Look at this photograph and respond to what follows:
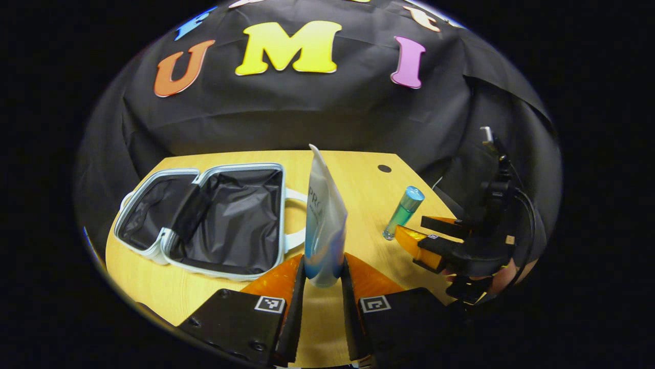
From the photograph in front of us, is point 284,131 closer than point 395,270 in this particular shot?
No

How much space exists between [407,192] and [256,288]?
0.238 m

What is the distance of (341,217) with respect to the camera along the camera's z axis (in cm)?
8.8

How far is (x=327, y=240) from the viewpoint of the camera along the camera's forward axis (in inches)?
3.62

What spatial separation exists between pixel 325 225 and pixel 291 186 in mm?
361

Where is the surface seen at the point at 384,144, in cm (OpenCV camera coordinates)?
(24.1, -19.9, 63.5)

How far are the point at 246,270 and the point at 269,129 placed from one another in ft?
1.659

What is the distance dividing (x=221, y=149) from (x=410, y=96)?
78.9cm

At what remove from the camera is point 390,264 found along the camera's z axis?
265 mm

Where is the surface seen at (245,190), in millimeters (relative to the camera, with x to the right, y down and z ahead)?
(-206, 12, 377)

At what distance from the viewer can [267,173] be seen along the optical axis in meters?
0.387

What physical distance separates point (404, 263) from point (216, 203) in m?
0.447

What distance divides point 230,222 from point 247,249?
88 mm

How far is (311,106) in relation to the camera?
496mm

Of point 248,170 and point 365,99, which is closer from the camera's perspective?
point 248,170

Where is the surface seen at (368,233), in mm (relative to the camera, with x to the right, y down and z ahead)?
(88, 115, 325)

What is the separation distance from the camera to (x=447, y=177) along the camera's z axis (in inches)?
25.23

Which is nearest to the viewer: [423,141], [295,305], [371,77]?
[295,305]

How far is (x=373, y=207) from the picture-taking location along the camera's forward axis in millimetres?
396

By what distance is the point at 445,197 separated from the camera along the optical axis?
2.136ft

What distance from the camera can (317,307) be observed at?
191 mm

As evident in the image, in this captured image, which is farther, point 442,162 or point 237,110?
point 442,162

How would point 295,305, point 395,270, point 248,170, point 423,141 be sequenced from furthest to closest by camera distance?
point 423,141
point 248,170
point 395,270
point 295,305
